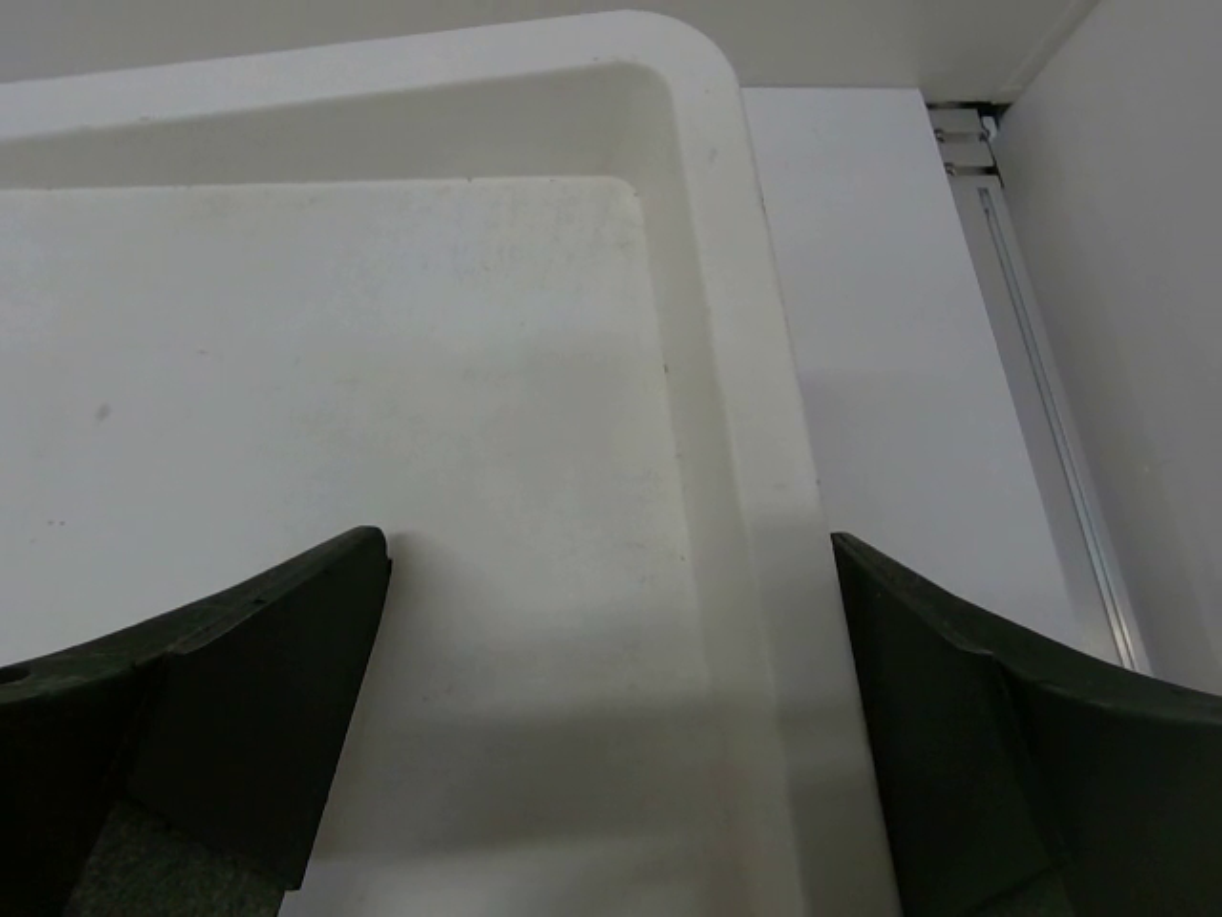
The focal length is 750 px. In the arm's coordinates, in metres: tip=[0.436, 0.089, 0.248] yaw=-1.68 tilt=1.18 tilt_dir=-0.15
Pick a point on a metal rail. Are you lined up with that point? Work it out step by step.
Metal rail: at (1041, 363)
Going straight down, the gripper lands at: (598, 549)
Gap right in the picture ≈ 0.306 m
Gap up in the picture ≈ 0.177 m
Picture right, in the arm's axes = (cos(yaw), sin(yaw)) = (cos(-1.68), sin(-1.68)) = (-0.109, -0.994)
Picture up, in the arm's axes = (-sin(yaw), cos(yaw)) = (0.994, -0.109)
Move = gap right · picture right + gap up · picture up = 0.306 · (-0.109, -0.994) + 0.177 · (0.994, -0.109) = (0.143, -0.323) m
Target = tip + move = (0.436, 0.089) + (0.143, -0.323) = (0.579, -0.234) m
Length of the move = √(0.143² + (-0.323)²) = 0.353 m
Lined up (within 0.02 m)? 0.353 ≥ 0.02, so no
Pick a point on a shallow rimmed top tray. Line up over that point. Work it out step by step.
Shallow rimmed top tray: at (716, 325)
Going straight down, the gripper lands at: (598, 549)
Gap right in the picture ≈ 0.019 m
Gap up in the picture ≈ 0.035 m
Picture right, in the arm's axes = (cos(yaw), sin(yaw)) = (cos(-1.68), sin(-1.68)) = (-0.109, -0.994)
Picture up, in the arm's axes = (-sin(yaw), cos(yaw)) = (0.994, -0.109)
Move = gap right · picture right + gap up · picture up = 0.019 · (-0.109, -0.994) + 0.035 · (0.994, -0.109) = (0.033, -0.023) m
Target = tip + move = (0.436, 0.089) + (0.033, -0.023) = (0.469, 0.066) m
Length of the move = √(0.033² + (-0.023)²) = 0.040 m
Lined up to begin with (within 0.02 m)? 0.040 ≥ 0.02, so no
